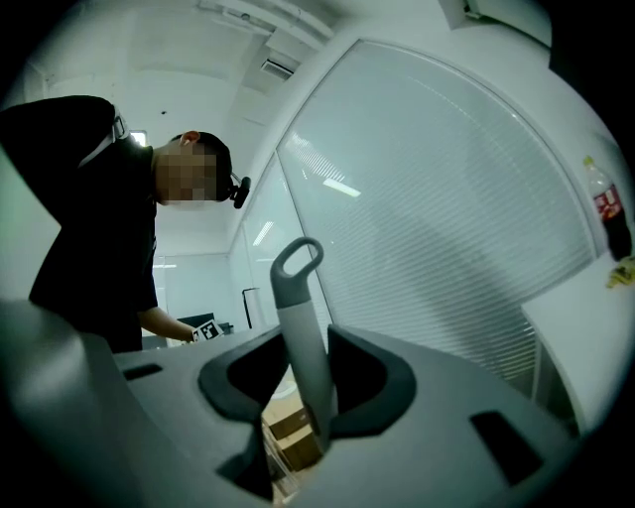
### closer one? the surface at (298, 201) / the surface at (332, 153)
the surface at (332, 153)

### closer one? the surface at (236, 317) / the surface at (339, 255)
the surface at (339, 255)

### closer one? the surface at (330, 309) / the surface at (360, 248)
the surface at (360, 248)

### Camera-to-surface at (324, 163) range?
781 mm

